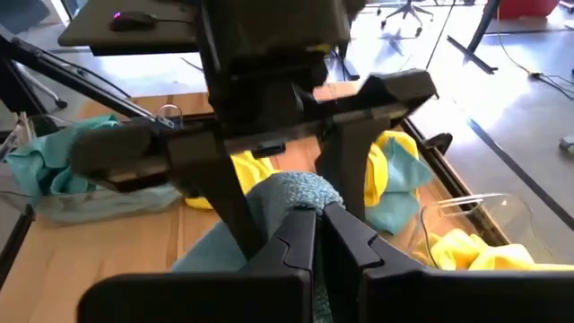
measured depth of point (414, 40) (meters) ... 3.05
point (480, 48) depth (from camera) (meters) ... 3.07
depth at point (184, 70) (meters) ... 2.22
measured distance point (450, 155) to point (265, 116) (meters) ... 2.07
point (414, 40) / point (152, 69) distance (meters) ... 2.56
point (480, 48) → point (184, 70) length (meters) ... 2.99
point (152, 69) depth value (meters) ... 2.21
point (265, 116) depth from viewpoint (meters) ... 0.14
